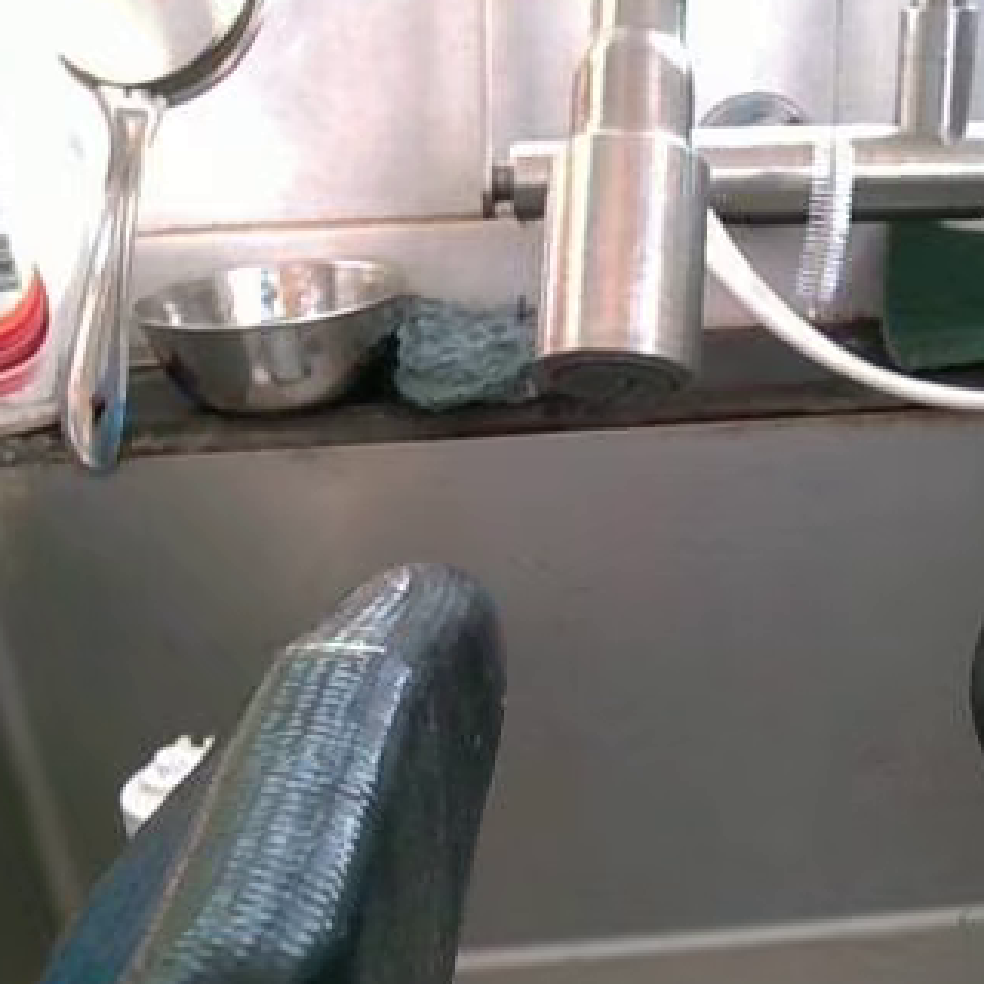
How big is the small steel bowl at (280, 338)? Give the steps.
True size ~ 7.2 cm
Endpoints: (154, 349), (390, 329)
Size in pixels = sqrt((390 - 154)**2 + (349 - 329)**2) = 237 px
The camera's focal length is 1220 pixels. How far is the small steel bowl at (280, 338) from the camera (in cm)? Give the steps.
Depth = focal length * true size / size in pixels = 1220 * 7.2 / 237 = 37.1 cm
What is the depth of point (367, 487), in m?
0.393
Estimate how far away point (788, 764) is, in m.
0.457
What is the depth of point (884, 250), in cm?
43.5
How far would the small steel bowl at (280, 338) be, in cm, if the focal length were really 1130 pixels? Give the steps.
Depth = focal length * true size / size in pixels = 1130 * 7.2 / 237 = 34.3 cm
